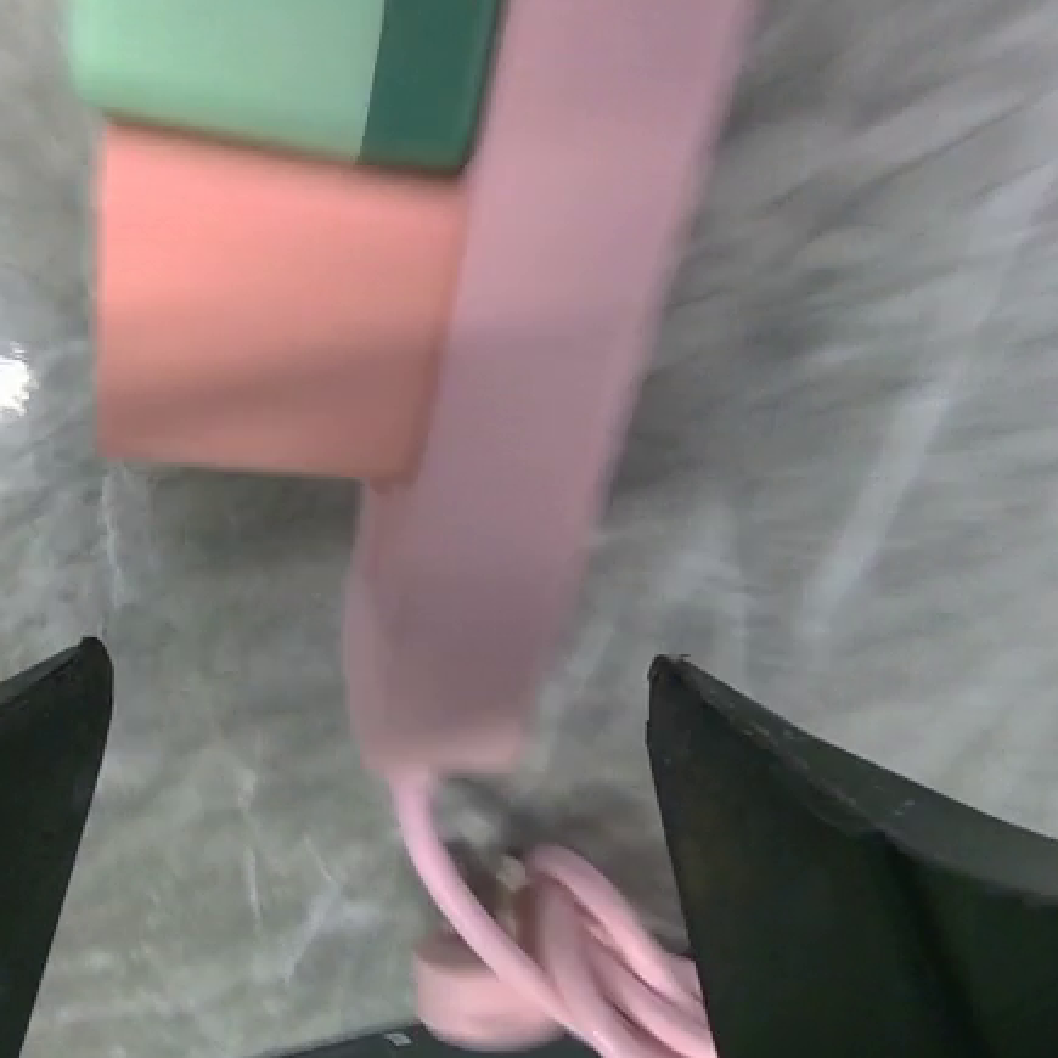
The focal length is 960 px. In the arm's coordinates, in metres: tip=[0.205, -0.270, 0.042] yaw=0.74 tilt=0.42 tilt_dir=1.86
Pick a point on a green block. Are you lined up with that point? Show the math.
Green block: at (273, 57)
Where the gripper would land: (377, 673)
Error right in the picture ≈ -0.011 m
Error up in the picture ≈ 0.086 m
Picture right, in the arm's axes = (cos(yaw), sin(yaw)) = (cos(0.74), sin(0.74)) = (0.738, 0.674)
Picture up, in the arm's axes = (-sin(yaw), cos(yaw)) = (-0.674, 0.738)
Move = error right × picture right + error up × picture up = -0.011 × (0.738, 0.674) + 0.086 × (-0.674, 0.738) = (-0.066, 0.056) m
Target = tip + move = (0.205, -0.270) + (-0.066, 0.056) = (0.139, -0.214) m
Distance to move = √((-0.066)² + 0.056²) = 0.087 m
Lined up (within 0.02 m)? 0.087 ≥ 0.02, so no
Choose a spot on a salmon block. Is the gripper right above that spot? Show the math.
Salmon block: at (263, 297)
Where the gripper would land: (377, 673)
Error right in the picture ≈ -0.014 m
Error up in the picture ≈ 0.060 m
Picture right, in the arm's axes = (cos(yaw), sin(yaw)) = (cos(0.74), sin(0.74)) = (0.738, 0.674)
Picture up, in the arm's axes = (-sin(yaw), cos(yaw)) = (-0.674, 0.738)
Move = error right × picture right + error up × picture up = -0.014 × (0.738, 0.674) + 0.060 × (-0.674, 0.738) = (-0.051, 0.035) m
Target = tip + move = (0.205, -0.270) + (-0.051, 0.035) = (0.154, -0.235) m
Distance to move = √((-0.051)² + 0.035²) = 0.062 m
Lined up (within 0.02 m)? 0.062 ≥ 0.02, so no
